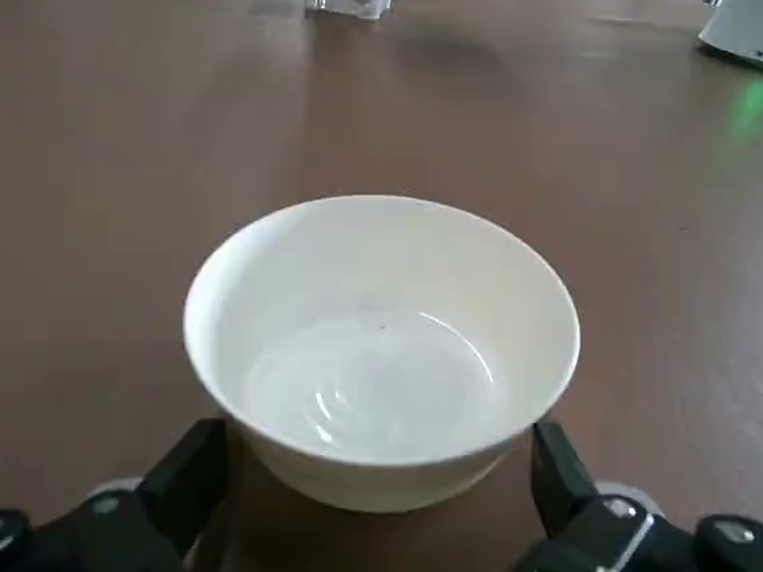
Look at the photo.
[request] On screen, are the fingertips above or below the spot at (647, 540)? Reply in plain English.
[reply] In the image, the fingertips are above the spot at (647, 540).
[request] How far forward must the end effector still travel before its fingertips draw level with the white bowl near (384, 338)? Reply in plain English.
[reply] Measured along the approach axis, the fingertips are short of the white bowl by 4.0 cm.
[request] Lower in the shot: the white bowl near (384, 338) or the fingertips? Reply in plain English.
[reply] In the shot, the fingertips appear lower than the white bowl near (384, 338).
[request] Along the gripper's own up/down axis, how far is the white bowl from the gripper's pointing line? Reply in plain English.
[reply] The tool-frame vertical offset from the gripper line to the white bowl comes out to 1.6 cm up.
